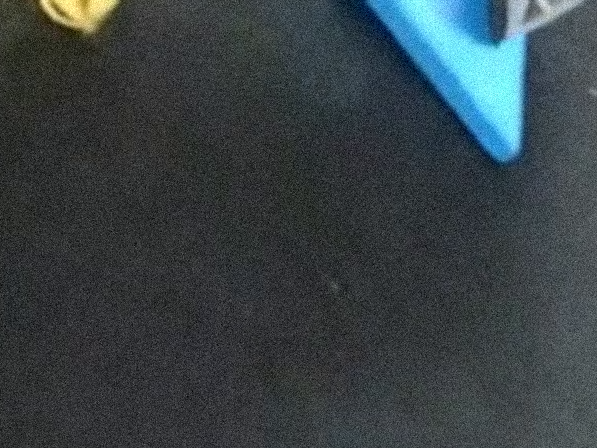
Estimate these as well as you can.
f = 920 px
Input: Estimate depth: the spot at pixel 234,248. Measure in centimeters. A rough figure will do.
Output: 11
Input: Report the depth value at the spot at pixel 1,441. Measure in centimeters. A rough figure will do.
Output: 11
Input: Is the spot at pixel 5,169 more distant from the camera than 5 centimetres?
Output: Yes
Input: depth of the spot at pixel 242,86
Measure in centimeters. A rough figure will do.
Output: 11
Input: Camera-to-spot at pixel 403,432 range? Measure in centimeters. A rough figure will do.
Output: 10
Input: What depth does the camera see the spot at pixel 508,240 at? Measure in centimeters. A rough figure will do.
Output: 11
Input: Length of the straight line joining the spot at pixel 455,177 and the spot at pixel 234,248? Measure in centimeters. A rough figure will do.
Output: 3
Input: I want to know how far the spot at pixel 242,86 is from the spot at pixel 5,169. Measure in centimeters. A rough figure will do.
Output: 3
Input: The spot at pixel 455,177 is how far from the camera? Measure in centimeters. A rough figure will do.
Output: 11
